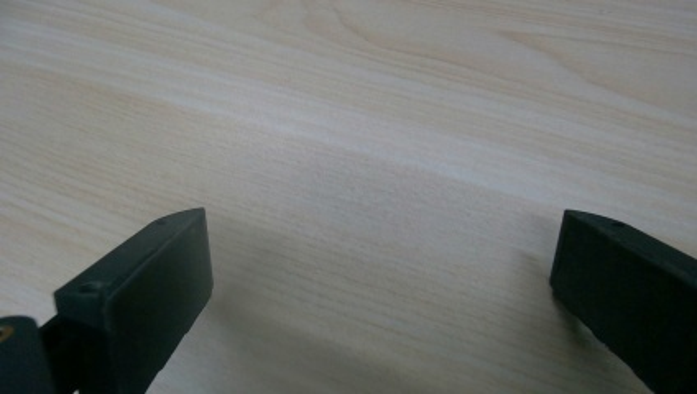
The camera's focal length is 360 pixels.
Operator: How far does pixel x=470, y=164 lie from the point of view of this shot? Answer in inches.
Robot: 4.5
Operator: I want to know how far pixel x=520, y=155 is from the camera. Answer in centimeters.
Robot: 11.4
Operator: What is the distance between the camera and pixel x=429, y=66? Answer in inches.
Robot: 5.2
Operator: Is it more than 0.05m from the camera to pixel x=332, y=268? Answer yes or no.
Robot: Yes.
